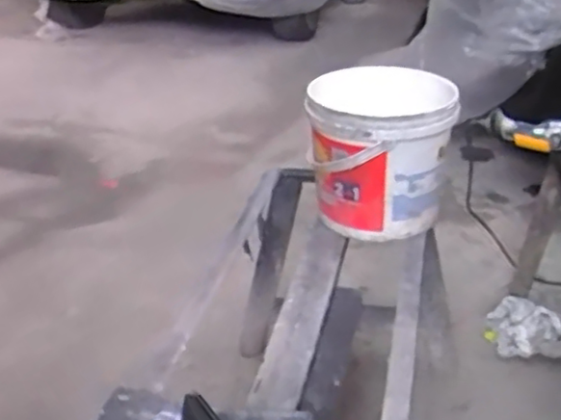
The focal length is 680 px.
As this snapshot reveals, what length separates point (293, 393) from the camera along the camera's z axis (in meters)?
0.68

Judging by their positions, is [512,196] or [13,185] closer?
[512,196]

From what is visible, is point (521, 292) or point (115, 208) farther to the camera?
point (115, 208)

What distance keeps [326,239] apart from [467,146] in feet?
4.11

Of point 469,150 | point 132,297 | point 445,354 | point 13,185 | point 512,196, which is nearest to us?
point 445,354

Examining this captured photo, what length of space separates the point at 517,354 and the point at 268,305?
44.4 cm

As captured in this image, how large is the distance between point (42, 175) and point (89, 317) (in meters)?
1.19

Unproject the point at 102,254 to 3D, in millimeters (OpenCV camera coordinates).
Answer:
(-444, 112, 1717)

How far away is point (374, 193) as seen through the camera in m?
0.86

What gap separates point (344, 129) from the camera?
81.4cm

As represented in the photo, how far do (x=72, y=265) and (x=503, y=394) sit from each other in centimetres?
106.7

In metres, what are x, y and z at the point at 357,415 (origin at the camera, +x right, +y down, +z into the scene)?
(0.129, 0.345, 1.138)

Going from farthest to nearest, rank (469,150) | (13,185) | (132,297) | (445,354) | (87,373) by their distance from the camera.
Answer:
(13,185)
(469,150)
(132,297)
(87,373)
(445,354)

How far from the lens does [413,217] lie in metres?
0.87

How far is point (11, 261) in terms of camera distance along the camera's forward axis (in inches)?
67.41

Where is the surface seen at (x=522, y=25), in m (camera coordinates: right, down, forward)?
(0.540, -0.411, 1.476)

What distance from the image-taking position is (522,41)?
1.47 m

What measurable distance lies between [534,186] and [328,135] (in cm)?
104.9

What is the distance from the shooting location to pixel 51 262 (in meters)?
1.72

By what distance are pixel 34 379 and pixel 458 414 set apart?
79.9 cm

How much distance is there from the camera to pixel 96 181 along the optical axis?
2.46m

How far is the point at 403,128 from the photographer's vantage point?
804 millimetres

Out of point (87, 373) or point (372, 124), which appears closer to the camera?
point (372, 124)
